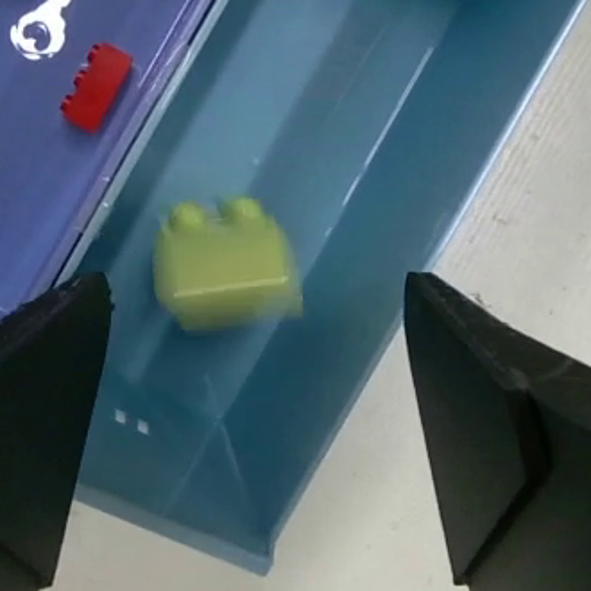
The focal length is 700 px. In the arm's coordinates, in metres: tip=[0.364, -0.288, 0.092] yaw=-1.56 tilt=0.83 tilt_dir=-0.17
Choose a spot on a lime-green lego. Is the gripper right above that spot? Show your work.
Lime-green lego: pixel (224, 267)
Where the gripper would land: (231, 262)
Error right in the picture ~ -0.001 m
Error up in the picture ~ -0.002 m
Picture right, in the arm's axes = (cos(yaw), sin(yaw)) = (cos(-1.56), sin(-1.56)) = (0.011, -1.000)
Picture up, in the arm's axes = (-sin(yaw), cos(yaw)) = (1.000, 0.011)
Move = error right * picture right + error up * picture up = -0.001 * (0.011, -1.000) + (-0.002) * (1.000, 0.011) = (-0.002, 0.001) m
New position = tip + move = (0.364, -0.288) + (-0.002, 0.001) = (0.362, -0.287) m
Distance to move = sqrt((-0.002)**2 + 0.001**2) = 0.002 m
Lined up (within 0.02 m)? 0.002 < 0.02, so yes
